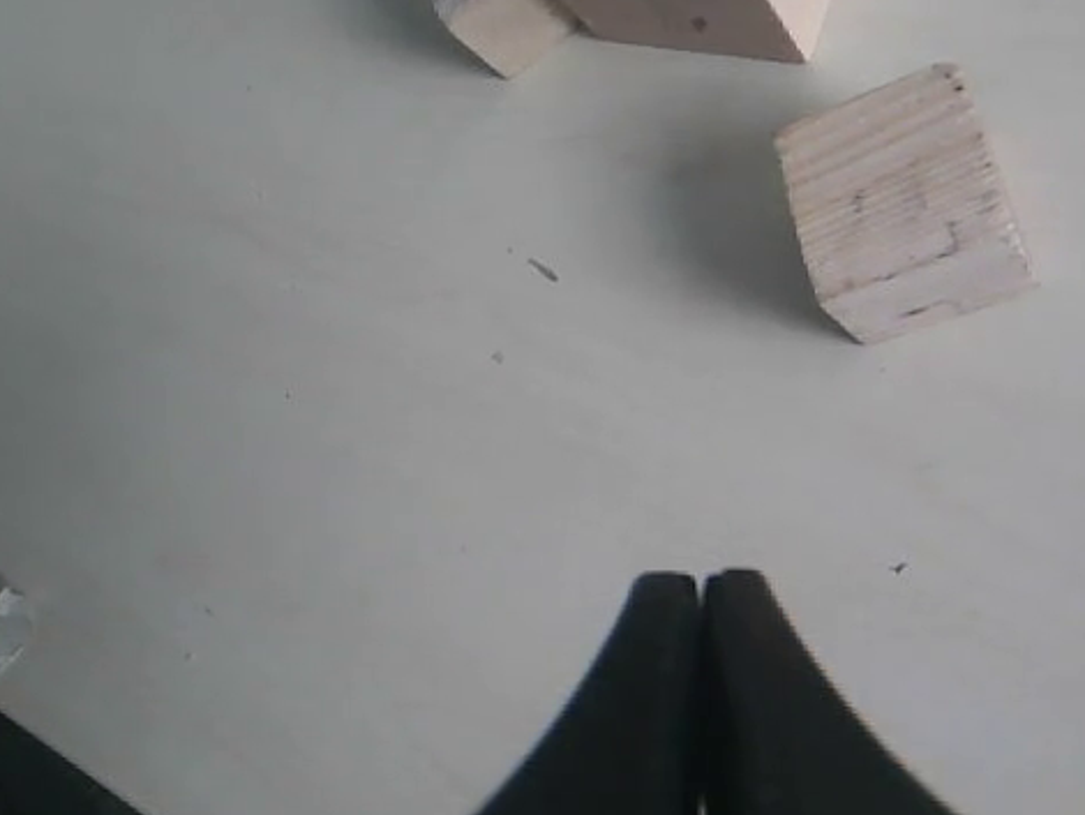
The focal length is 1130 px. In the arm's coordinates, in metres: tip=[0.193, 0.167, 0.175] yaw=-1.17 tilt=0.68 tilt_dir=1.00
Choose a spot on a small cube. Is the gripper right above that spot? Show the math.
Small cube: pixel (908, 234)
Going straight down, the gripper lands at: (990, 605)
Error right in the picture ≈ -0.010 m
Error up in the picture ≈ 0.090 m
Picture right, in the arm's axes = (cos(yaw), sin(yaw)) = (cos(-1.17), sin(-1.17)) = (0.390, -0.921)
Picture up, in the arm's axes = (-sin(yaw), cos(yaw)) = (0.921, 0.390)
Move = error right × picture right + error up × picture up = -0.010 × (0.390, -0.921) + 0.090 × (0.921, 0.390) = (0.079, 0.044) m
New position = tip + move = (0.193, 0.167) + (0.079, 0.044) = (0.272, 0.211) m
Length of the move = √(0.079² + 0.044²) = 0.090 m
Lined up (within 0.02 m)? 0.090 ≥ 0.02, so no
